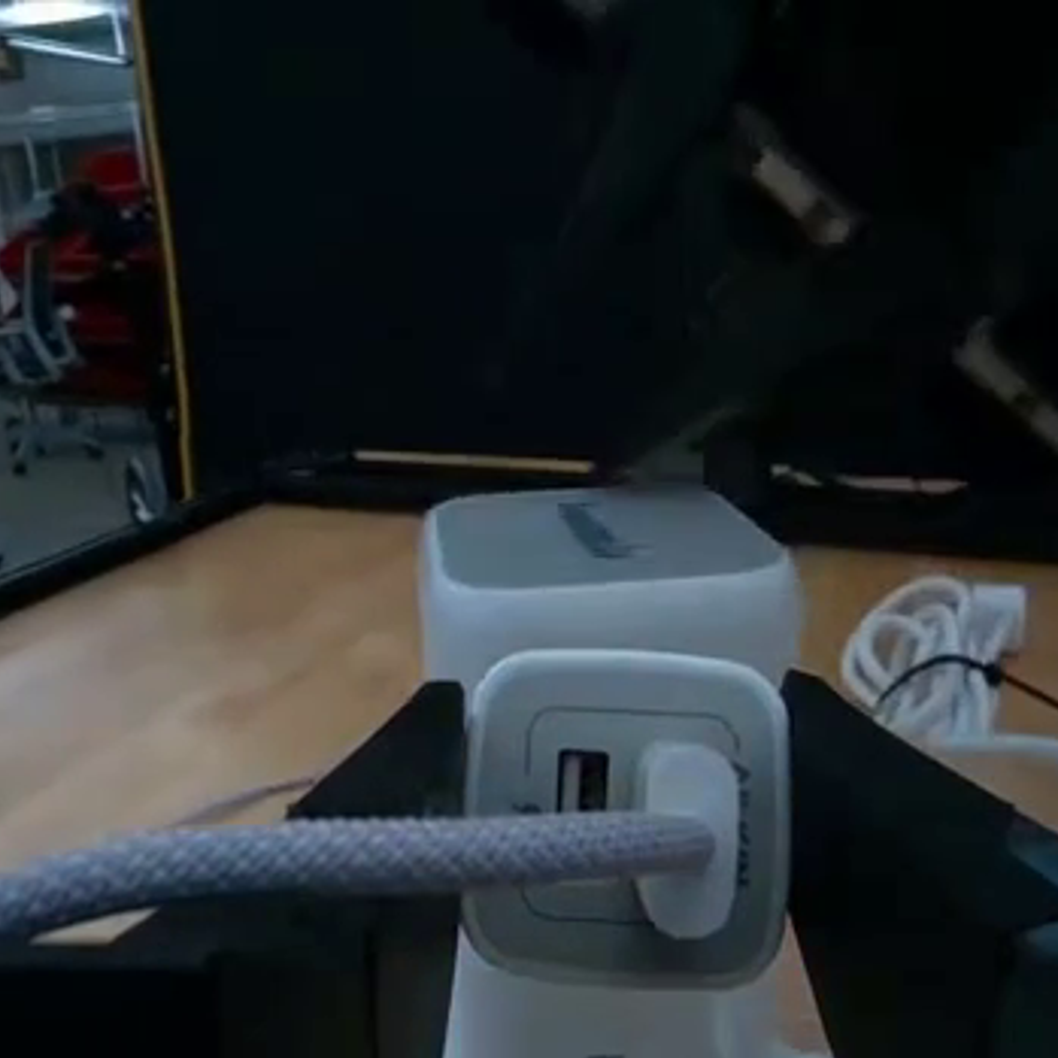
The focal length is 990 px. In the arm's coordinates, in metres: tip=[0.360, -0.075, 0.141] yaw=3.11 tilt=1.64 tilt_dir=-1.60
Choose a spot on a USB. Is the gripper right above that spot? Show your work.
USB: pixel (237, 883)
Spot straight below the gripper: below the image
Gap right in the image ≈ -0.029 m
Gap up in the image ≈ -0.046 m (as if seen from straight overhead; perspective puts the point's pixel above the landing spot)
Image right, in the arm's axes = (cos(yaw), sin(yaw)) = (cos(3.11), sin(3.11)) = (-1.000, 0.032)
Image up, in the arm's axes = (-sin(yaw), cos(yaw)) = (-0.032, -1.000)
Move = gap right × image right + gap up × image up = -0.029 × (-1.000, 0.032) + (-0.046) × (-0.032, -1.000) = (0.030, 0.045) m
Goal = tip + move = (0.360, -0.075) + (0.030, 0.045) = (0.390, -0.030) m
Distance to move = √(0.030² + 0.045²) = 0.054 m
Lined up (within 0.02 m)? 0.054 ≥ 0.02, so no
